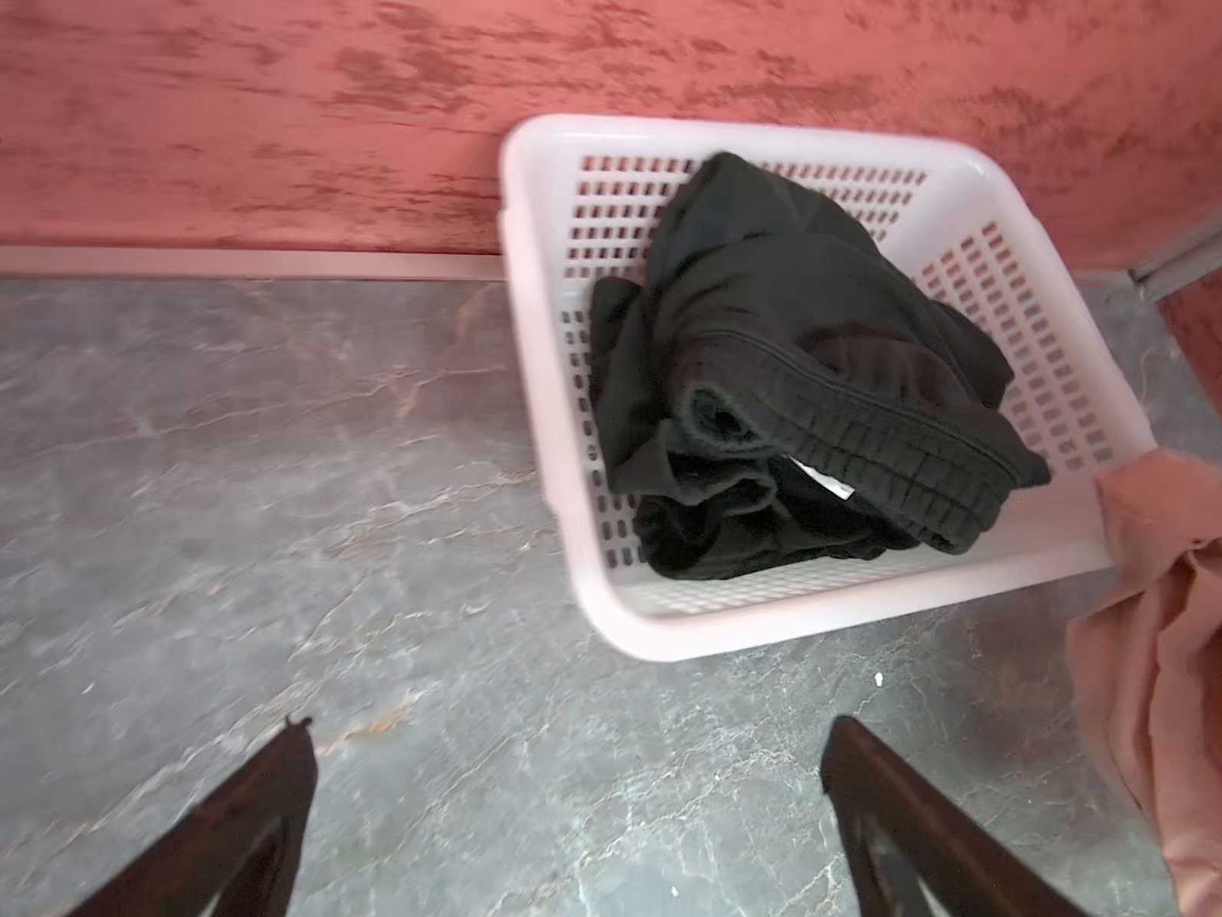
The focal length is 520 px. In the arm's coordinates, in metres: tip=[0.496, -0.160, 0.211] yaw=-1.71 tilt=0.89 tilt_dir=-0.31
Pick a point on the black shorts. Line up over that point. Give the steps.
Black shorts: at (794, 358)
Where the gripper would land: (487, 717)
Gap right in the picture ≈ 0.140 m
Gap up in the picture ≈ 0.158 m
Picture right, in the arm's axes = (cos(yaw), sin(yaw)) = (cos(-1.71), sin(-1.71)) = (-0.139, -0.990)
Picture up, in the arm's axes = (-sin(yaw), cos(yaw)) = (0.990, -0.139)
Move = gap right × picture right + gap up × picture up = 0.140 × (-0.139, -0.990) + 0.158 × (0.990, -0.139) = (0.137, -0.161) m
Goal = tip + move = (0.496, -0.160) + (0.137, -0.161) = (0.633, -0.321) m
Length of the move = √(0.137² + (-0.161)²) = 0.211 m
Lined up already (within 0.02 m)? 0.211 ≥ 0.02, so no
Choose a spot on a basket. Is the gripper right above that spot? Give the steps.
Basket: at (532, 380)
Where the gripper would land: (487, 717)
Gap right in the picture ≈ 0.004 m
Gap up in the picture ≈ 0.127 m
Picture right, in the arm's axes = (cos(yaw), sin(yaw)) = (cos(-1.71), sin(-1.71)) = (-0.139, -0.990)
Picture up, in the arm's axes = (-sin(yaw), cos(yaw)) = (0.990, -0.139)
Move = gap right × picture right + gap up × picture up = 0.004 × (-0.139, -0.990) + 0.127 × (0.990, -0.139) = (0.125, -0.022) m
Goal = tip + move = (0.496, -0.160) + (0.125, -0.022) = (0.621, -0.182) m
Length of the move = √(0.125² + (-0.022)²) = 0.127 m
Lined up (within 0.02 m)? 0.127 ≥ 0.02, so no
